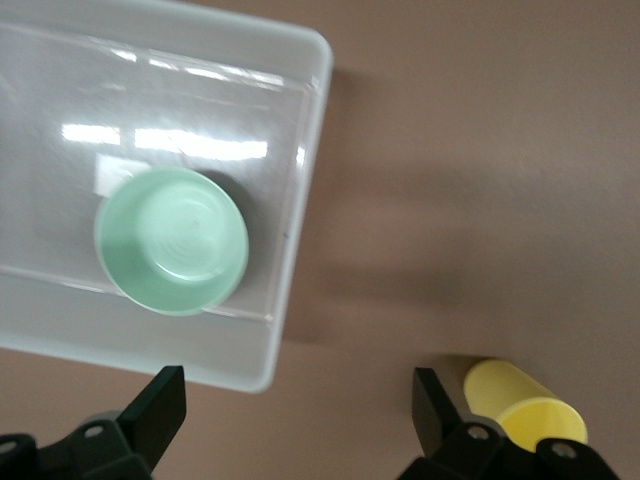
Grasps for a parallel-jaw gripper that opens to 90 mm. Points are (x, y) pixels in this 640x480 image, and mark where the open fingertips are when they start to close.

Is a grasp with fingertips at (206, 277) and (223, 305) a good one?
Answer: No

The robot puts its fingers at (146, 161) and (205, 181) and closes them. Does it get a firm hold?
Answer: No

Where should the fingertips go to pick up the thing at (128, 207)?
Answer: [[92, 221], [144, 228]]

